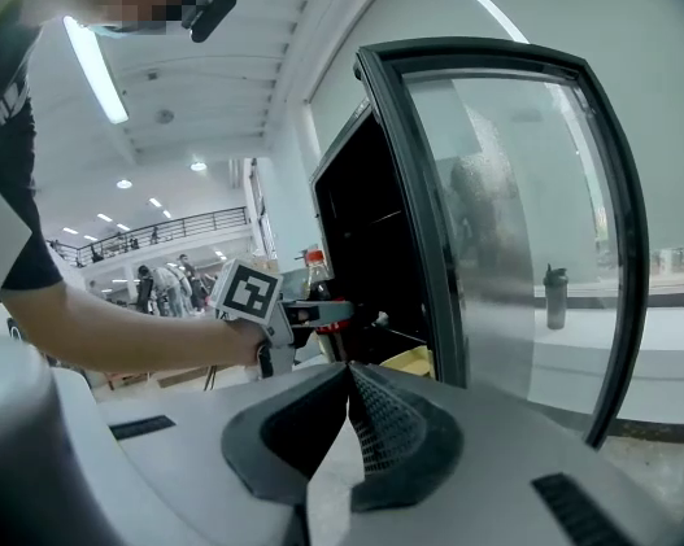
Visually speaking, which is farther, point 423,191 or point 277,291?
point 277,291

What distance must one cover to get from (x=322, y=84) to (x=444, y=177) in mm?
2231

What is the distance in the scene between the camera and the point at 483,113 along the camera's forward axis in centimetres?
16.3

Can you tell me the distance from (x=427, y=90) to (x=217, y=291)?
0.352 metres

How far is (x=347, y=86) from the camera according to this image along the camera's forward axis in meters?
1.220

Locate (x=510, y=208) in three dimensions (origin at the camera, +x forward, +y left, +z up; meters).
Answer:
(0.184, -0.205, 0.077)

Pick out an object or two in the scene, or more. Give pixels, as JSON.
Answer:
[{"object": "glass fridge door", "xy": [521, 227]}]

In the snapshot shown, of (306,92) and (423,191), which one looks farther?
(306,92)

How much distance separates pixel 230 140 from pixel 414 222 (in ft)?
11.305

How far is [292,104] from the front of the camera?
5.709 feet

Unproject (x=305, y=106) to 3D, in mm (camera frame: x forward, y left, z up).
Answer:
(1796, 434, 1886)

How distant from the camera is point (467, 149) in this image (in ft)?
0.570

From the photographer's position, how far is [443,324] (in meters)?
0.184

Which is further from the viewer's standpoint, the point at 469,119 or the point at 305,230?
the point at 305,230

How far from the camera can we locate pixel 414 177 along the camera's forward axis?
0.534 feet

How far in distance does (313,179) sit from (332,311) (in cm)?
37.7

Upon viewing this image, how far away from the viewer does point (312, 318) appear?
0.267m

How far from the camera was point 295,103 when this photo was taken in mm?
1750
